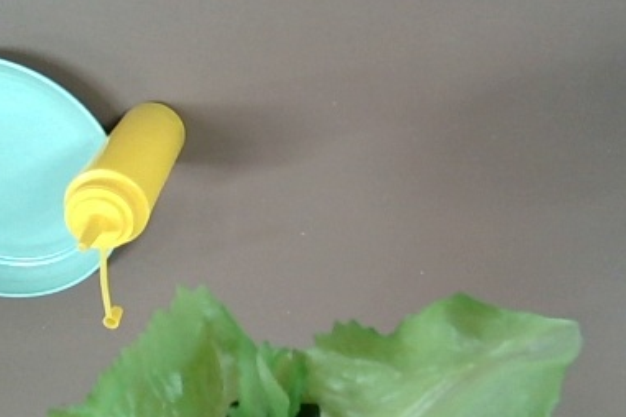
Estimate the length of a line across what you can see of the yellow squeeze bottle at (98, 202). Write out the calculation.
True span ≈ 4.7 cm
Opposite edges: (66, 191), (148, 220)
Span in the image = √((148 - 66)² + (220 - 191)²) = 87 px
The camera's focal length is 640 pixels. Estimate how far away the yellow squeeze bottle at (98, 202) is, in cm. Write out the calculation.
Distance from the camera = focal length × true span / span in the image = 640 × 4.7 / 87 = 34.6 cm
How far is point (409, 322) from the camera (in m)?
0.165
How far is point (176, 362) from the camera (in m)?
0.146
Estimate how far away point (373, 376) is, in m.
0.154
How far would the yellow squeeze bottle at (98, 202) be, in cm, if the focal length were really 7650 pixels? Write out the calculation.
Distance from the camera = focal length × true span / span in the image = 7650 × 4.7 / 87 = 413.3 cm
